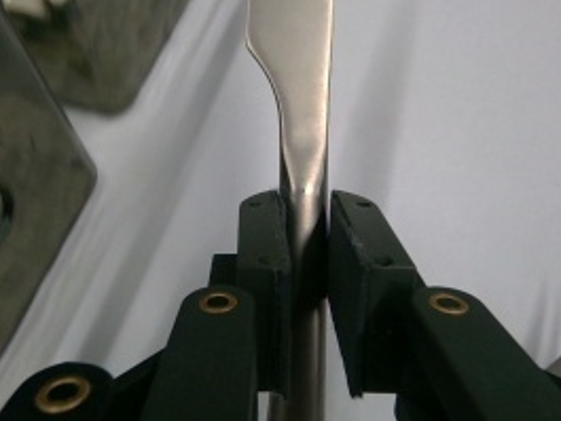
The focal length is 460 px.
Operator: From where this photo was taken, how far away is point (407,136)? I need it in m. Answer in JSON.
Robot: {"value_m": 0.176}
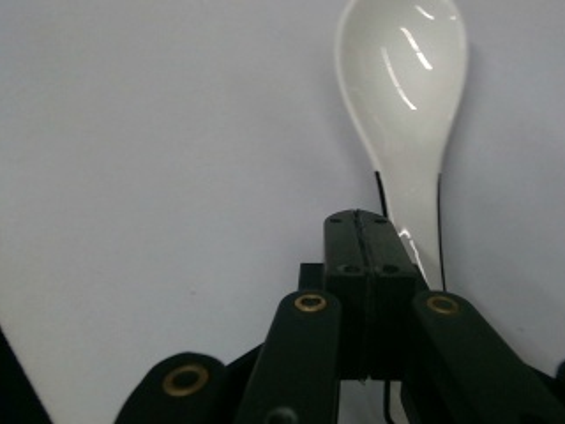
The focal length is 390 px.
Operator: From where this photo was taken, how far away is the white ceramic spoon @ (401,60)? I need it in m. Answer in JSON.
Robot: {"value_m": 0.114}
